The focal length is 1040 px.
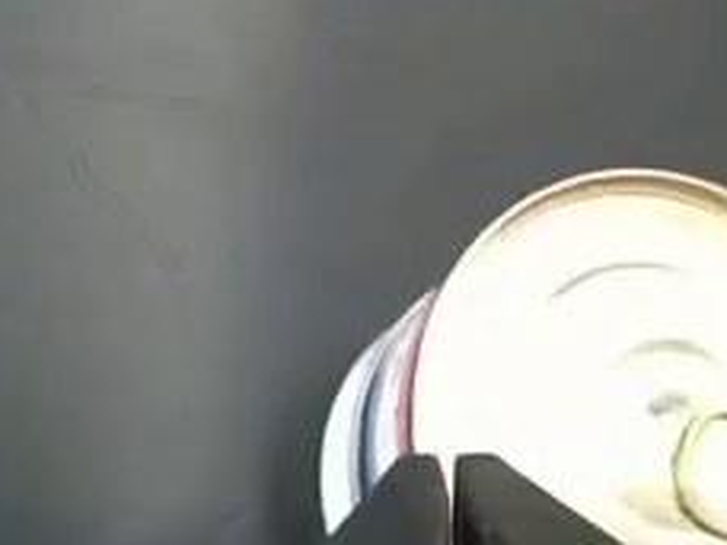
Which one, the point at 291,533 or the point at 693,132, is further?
the point at 693,132

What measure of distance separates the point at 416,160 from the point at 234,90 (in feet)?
0.148

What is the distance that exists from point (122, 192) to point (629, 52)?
0.136 metres

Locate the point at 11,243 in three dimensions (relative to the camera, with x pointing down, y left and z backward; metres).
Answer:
(-0.006, 0.073, -0.214)

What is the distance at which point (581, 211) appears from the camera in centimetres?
14.1

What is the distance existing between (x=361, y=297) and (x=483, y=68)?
0.068 m

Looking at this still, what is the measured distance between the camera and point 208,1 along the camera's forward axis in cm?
24.0

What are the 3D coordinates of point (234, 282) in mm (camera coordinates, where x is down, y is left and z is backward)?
(2, 28, -226)

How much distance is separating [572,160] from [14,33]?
0.134 m

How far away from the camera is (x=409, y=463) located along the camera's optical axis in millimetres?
101

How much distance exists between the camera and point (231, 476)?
0.215m

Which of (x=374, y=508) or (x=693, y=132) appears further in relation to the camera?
(x=693, y=132)

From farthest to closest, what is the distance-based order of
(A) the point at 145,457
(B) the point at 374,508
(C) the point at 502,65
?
(C) the point at 502,65 → (A) the point at 145,457 → (B) the point at 374,508

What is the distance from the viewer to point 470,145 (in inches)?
9.86

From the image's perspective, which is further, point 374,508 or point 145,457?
point 145,457

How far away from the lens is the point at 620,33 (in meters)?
0.271

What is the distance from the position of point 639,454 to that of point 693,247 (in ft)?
0.106

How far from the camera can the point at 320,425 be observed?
0.223m

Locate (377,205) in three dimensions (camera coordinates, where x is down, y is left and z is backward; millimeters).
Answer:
(-15, -3, -240)

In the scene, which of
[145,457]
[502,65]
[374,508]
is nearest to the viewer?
[374,508]

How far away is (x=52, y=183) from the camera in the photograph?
0.720 feet

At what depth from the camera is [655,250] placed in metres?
0.141
